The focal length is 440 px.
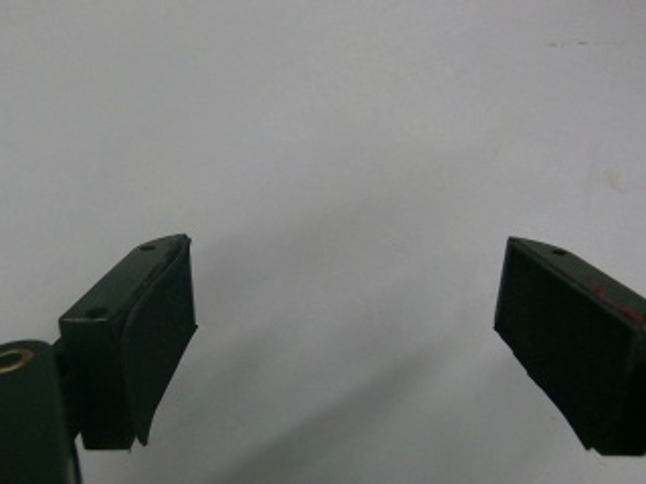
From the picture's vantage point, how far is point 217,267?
5.25 inches

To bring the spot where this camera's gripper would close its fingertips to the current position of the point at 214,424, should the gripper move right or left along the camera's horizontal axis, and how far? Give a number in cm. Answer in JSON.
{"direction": "left", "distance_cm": 3.3}

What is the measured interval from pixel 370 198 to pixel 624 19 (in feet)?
0.526

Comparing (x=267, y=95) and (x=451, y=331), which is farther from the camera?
(x=267, y=95)

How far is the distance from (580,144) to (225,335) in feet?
0.486

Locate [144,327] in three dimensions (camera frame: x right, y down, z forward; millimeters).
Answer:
(-29, 14, 70)

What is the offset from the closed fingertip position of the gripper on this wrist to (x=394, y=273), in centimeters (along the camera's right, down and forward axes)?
(1.8, 0.2, 2.5)

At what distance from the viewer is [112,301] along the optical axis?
67 millimetres

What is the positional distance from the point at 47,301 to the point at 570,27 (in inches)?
9.23

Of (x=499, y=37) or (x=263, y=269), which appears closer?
(x=263, y=269)

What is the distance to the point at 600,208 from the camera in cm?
15.8

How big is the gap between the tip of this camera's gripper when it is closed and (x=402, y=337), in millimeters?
32

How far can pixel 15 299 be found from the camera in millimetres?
122

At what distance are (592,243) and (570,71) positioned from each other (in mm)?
82

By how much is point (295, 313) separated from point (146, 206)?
6.0 cm

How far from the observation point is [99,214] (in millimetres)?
137

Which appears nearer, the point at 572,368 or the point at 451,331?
the point at 572,368

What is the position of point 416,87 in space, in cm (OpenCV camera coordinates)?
(3.7, -6.1, 17.4)

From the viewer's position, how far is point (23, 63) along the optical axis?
0.524 feet

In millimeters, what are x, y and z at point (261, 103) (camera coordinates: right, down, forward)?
(-23, -52, 163)

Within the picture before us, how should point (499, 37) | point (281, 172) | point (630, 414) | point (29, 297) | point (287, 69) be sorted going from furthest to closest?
point (499, 37)
point (287, 69)
point (281, 172)
point (29, 297)
point (630, 414)

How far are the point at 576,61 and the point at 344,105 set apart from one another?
105 mm

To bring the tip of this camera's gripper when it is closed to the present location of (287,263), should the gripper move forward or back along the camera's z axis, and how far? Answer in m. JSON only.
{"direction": "forward", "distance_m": 0.023}

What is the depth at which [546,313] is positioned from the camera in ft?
0.272

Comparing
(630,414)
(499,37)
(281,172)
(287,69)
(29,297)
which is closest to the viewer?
(630,414)

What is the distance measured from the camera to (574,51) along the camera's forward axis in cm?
19.3

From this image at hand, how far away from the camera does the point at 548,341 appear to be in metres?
0.083
